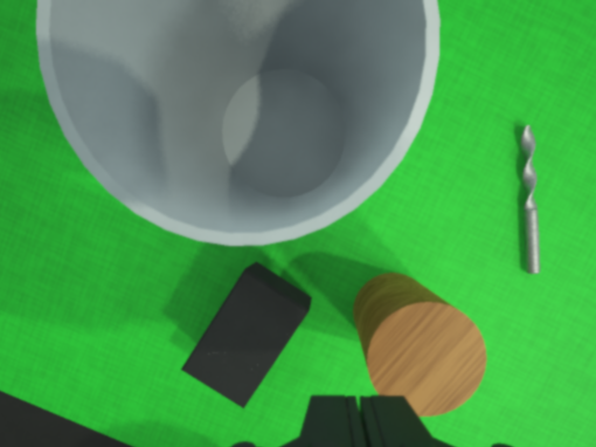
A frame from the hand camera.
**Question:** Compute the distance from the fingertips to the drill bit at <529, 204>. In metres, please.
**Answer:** Roughly 0.150 metres

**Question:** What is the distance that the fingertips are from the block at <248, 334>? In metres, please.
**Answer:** Roughly 0.087 metres

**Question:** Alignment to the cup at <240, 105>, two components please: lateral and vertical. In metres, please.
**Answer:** Left by 0.046 metres, up by 0.104 metres

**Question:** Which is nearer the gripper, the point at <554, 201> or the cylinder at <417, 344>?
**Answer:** The cylinder at <417, 344>

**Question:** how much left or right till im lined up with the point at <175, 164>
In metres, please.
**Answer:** Left by 0.057 metres

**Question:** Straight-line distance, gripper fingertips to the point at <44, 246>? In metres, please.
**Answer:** Roughly 0.189 metres

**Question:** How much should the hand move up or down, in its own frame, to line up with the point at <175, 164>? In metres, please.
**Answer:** Up by 0.071 metres

